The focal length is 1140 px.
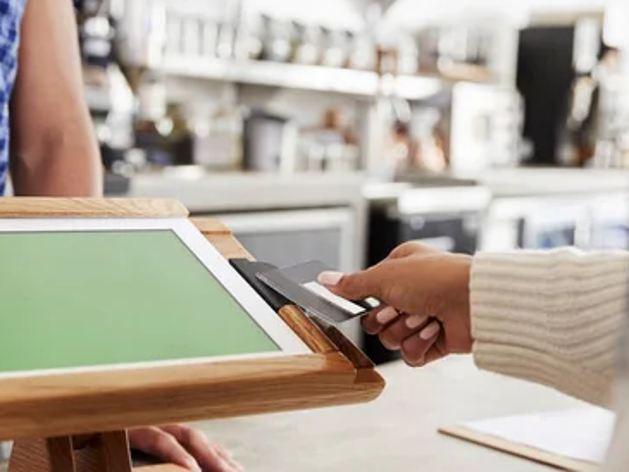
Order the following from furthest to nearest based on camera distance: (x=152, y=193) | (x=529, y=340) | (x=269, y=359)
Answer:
(x=152, y=193) → (x=529, y=340) → (x=269, y=359)

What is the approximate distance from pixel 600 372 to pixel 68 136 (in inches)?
31.1

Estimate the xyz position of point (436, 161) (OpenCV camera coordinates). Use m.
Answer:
(0.59, -0.36, 5.57)

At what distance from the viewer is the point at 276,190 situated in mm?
3558

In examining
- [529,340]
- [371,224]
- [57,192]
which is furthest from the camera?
[371,224]

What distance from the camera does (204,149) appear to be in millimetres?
4212

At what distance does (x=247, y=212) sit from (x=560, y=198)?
7.36ft

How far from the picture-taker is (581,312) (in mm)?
918

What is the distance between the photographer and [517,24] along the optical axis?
650 cm

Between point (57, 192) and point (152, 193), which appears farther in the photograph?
point (152, 193)

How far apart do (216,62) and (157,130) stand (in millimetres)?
483

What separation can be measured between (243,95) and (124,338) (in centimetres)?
405

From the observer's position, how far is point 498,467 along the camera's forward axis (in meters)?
1.17

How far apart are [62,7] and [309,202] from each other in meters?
2.27

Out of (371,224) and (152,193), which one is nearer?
(152,193)

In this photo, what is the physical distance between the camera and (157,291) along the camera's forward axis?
86cm

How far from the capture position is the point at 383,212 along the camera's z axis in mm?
4086

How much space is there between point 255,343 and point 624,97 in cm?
626

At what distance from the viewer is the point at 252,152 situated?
4340mm

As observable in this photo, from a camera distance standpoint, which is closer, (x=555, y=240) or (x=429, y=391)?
(x=429, y=391)

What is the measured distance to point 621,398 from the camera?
1.40 ft

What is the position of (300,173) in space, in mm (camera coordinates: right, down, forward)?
(-55, -248, 4501)

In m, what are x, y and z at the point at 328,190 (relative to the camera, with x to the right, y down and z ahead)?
(0.05, -0.15, 3.79)
